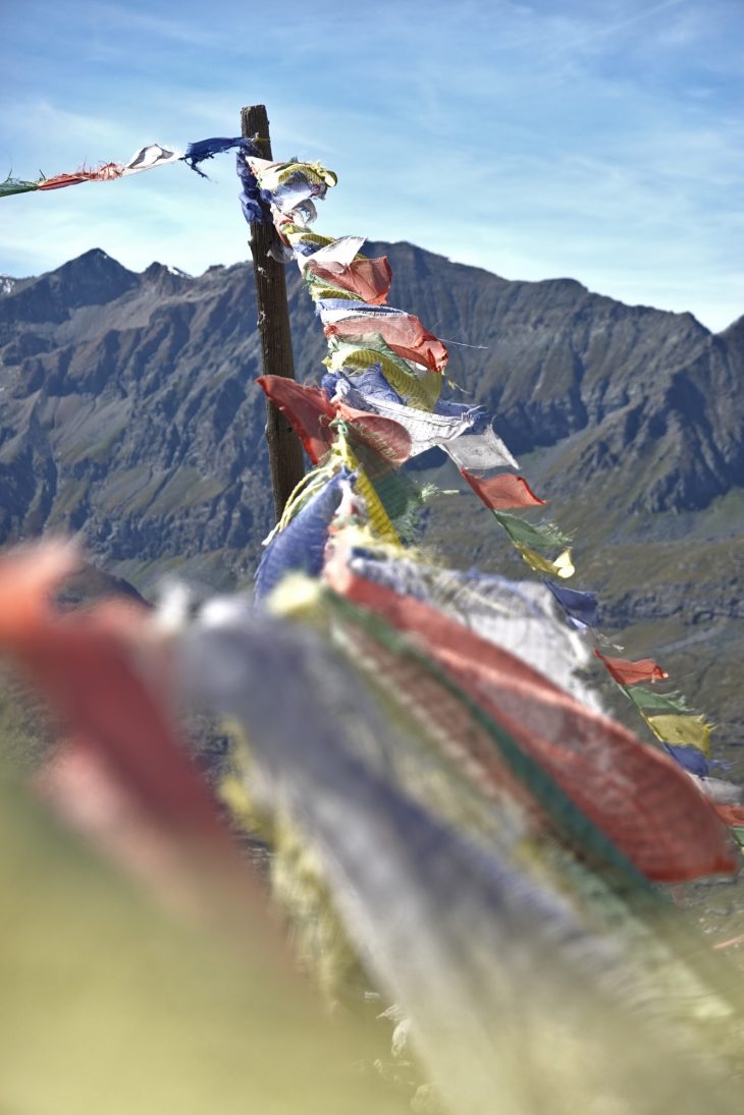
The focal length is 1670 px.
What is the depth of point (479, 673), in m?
1.682
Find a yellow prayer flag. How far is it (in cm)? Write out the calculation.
Position in the image: (370, 500)
Edges: (342, 439), (392, 544)
Size in the image = √((392 − 342)² + (544 − 439)²) = 116 px
Real size ≈ 15.8 cm
Distance = focal length × real size ÷ size in the image = 1670 × 15.8 ÷ 116 = 227.5 cm
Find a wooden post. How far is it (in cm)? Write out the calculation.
Position in the image: (273, 326)
Edges: (253, 105), (280, 513)
Size in the image = √((280 − 253)² + (513 − 105)²) = 409 px
Real size ≈ 108.5 cm
Distance = focal length × real size ÷ size in the image = 1670 × 108.5 ÷ 409 = 443.0 cm
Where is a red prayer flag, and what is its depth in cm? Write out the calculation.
Position in the image: (323, 412)
Edges: (257, 382), (410, 453)
Size in the image = √((410 − 257)² + (453 − 382)²) = 169 px
Real size ≈ 26.6 cm
Distance = focal length × real size ÷ size in the image = 1670 × 26.6 ÷ 169 = 262.9 cm
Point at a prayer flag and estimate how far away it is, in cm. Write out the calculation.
Position in the image: (502, 491)
Edges: (460, 470), (544, 502)
Size in the image = √((544 − 460)² + (502 − 470)²) = 90 px
Real size ≈ 17.7 cm
Distance = focal length × real size ÷ size in the image = 1670 × 17.7 ÷ 90 = 328.4 cm
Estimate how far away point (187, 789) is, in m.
1.581
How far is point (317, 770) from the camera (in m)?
1.541
